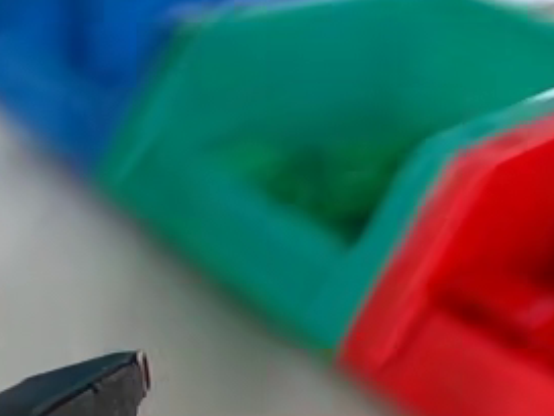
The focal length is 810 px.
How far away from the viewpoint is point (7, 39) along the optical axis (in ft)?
1.182

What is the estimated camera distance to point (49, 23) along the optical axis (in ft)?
1.260

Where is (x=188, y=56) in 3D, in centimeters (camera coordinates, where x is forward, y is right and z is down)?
(29.0, -2.9, -5.1)

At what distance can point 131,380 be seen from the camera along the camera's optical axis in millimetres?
100

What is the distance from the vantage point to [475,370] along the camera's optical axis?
219mm

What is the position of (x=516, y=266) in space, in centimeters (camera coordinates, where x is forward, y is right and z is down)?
(25.8, 7.9, 1.9)

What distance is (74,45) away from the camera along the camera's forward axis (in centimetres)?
39.3

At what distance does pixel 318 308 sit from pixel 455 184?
0.056 meters

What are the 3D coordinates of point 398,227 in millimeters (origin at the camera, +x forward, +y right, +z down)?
(231, 35, 6)

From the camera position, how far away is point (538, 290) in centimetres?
23.9

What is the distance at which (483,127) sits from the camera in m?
0.243

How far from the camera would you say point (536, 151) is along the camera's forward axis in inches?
9.39

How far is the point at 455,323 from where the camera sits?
224 mm
